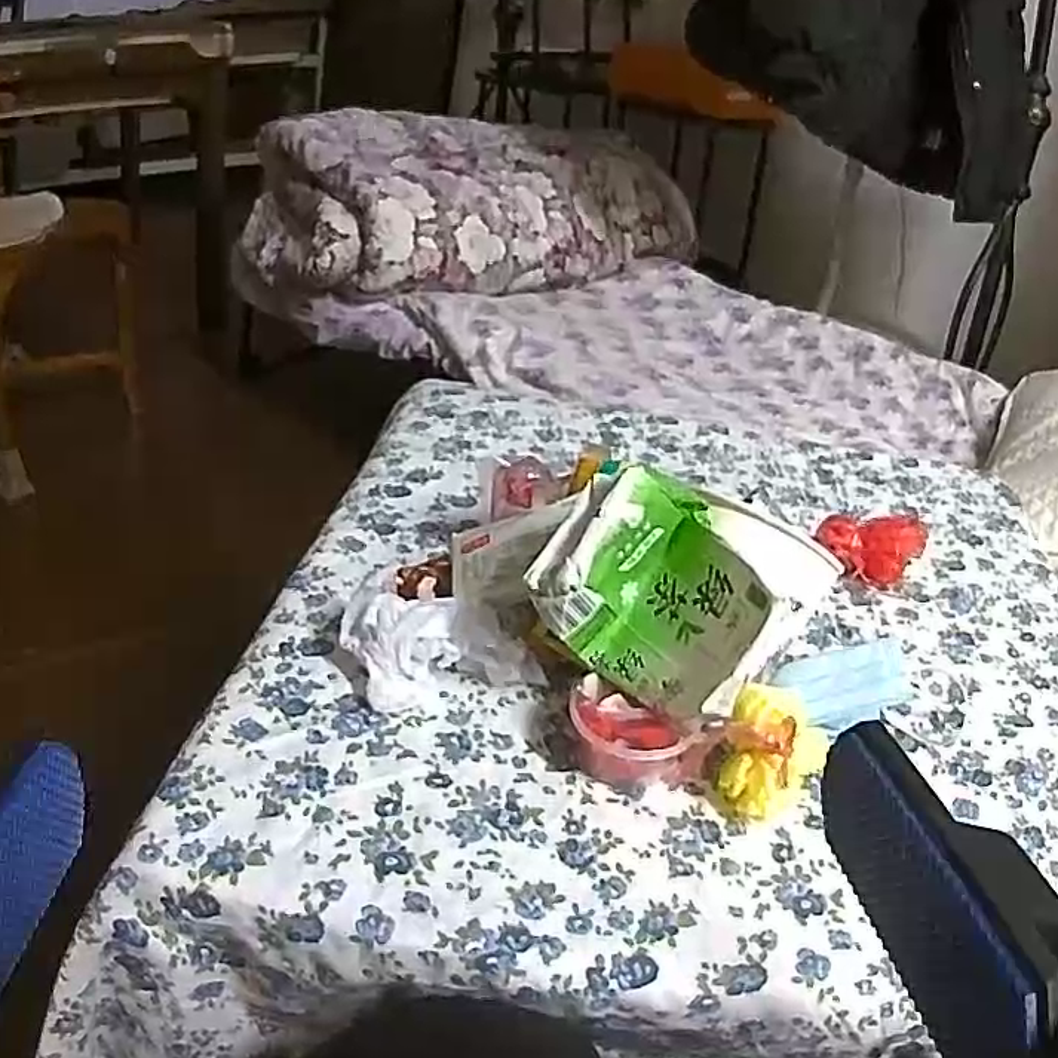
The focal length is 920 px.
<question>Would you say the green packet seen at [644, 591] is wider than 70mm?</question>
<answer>Yes.</answer>
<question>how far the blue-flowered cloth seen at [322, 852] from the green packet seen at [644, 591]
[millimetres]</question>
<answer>~175mm.</answer>
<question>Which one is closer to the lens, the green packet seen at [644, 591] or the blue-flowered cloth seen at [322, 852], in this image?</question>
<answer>The blue-flowered cloth.</answer>
